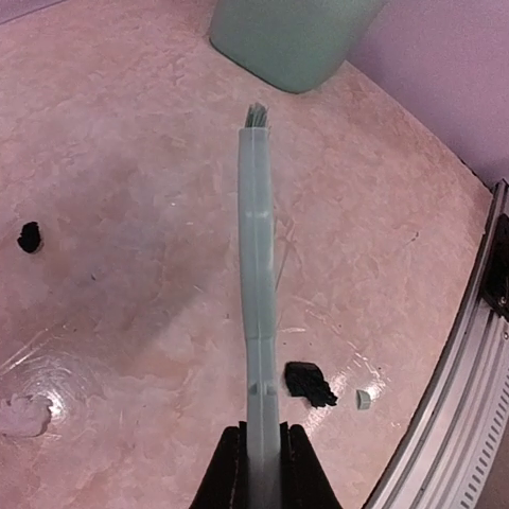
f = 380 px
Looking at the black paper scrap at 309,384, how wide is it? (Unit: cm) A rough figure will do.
3 centimetres
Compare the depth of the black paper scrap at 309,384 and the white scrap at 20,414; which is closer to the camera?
the white scrap
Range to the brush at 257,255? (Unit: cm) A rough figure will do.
10 centimetres
